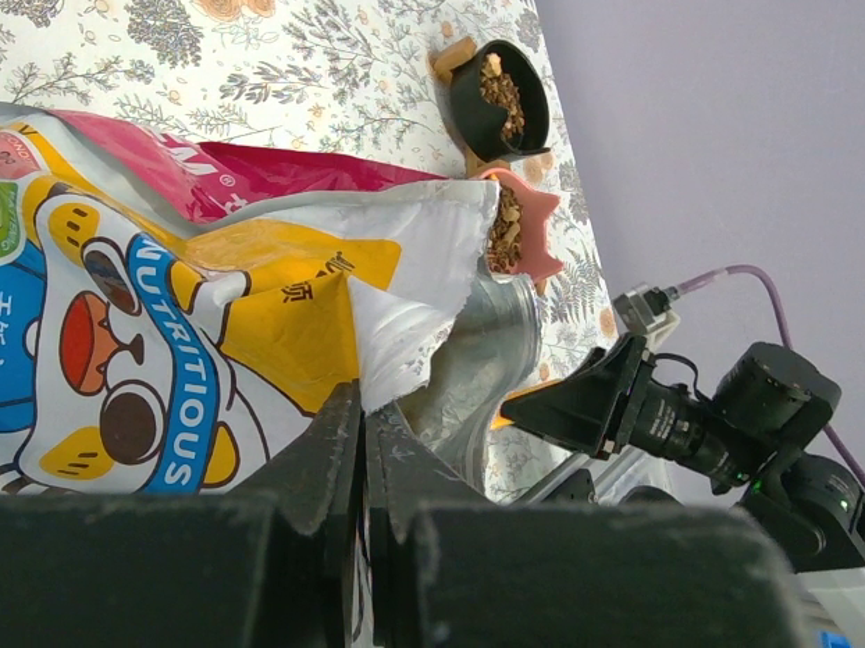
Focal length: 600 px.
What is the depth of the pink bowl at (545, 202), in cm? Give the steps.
Physical size ≈ 11.7 cm
Opposite edges: (511, 171), (551, 276)
Size in pixels = √((551 - 511)² + (276 - 171)²) = 112 px
Depth = focal length × physical size / size in pixels = 600 × 11.7 / 112 = 62.7 cm
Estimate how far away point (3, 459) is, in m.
0.18
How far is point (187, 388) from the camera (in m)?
0.17
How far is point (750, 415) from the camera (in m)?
0.45
